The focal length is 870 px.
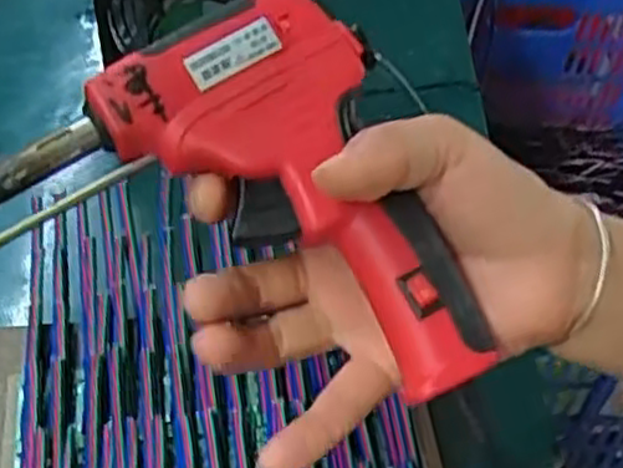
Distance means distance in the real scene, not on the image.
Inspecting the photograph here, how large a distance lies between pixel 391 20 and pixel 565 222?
0.348 m

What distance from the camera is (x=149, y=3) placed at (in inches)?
18.67

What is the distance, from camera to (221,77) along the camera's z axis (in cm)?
28.8

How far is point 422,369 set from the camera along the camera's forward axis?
274 mm

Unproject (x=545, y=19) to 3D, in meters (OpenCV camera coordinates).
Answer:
(0.351, -0.323, 1.324)

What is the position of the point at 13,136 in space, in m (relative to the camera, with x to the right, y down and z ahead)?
(-0.186, -0.061, 0.532)

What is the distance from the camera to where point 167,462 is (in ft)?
1.111

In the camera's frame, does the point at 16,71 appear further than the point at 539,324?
Yes

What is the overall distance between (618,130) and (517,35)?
226 millimetres

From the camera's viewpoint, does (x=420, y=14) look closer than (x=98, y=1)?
No

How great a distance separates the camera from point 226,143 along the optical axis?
28.5cm

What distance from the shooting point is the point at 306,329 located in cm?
30.3

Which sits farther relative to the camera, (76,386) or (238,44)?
(76,386)

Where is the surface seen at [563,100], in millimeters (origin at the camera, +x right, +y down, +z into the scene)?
(400, -212, 1401)

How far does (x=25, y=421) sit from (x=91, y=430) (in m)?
0.031

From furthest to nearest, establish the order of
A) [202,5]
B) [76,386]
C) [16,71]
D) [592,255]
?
1. [16,71]
2. [202,5]
3. [76,386]
4. [592,255]

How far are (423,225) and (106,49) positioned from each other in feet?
1.016

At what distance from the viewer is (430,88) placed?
0.562 meters

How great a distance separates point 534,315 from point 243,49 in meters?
0.134

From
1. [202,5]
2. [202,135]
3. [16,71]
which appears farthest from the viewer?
[16,71]

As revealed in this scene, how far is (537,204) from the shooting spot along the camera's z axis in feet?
0.998

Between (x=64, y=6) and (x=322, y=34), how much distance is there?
0.388 m

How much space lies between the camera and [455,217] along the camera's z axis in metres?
0.299
